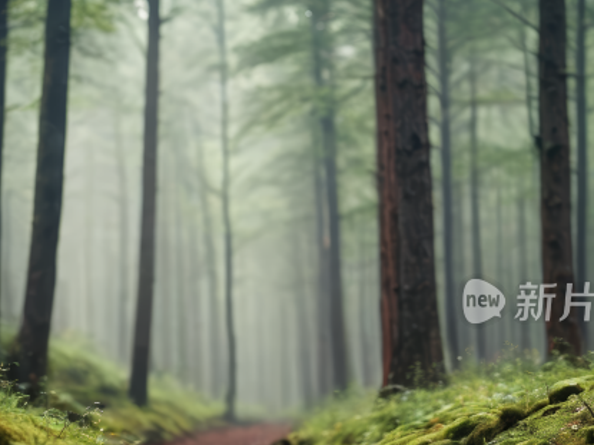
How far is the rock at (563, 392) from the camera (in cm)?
578.9
